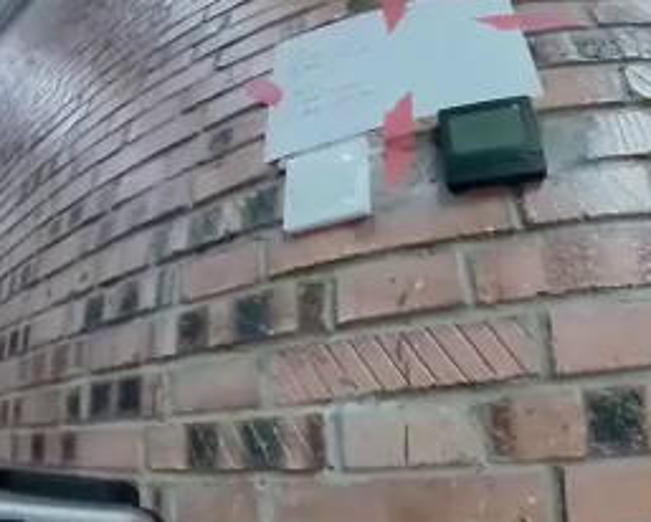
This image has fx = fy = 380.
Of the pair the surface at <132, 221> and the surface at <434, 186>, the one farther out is the surface at <132, 221>.
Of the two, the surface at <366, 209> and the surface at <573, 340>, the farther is the surface at <366, 209>.
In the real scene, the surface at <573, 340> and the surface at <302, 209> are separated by 10.6 in, point to point.
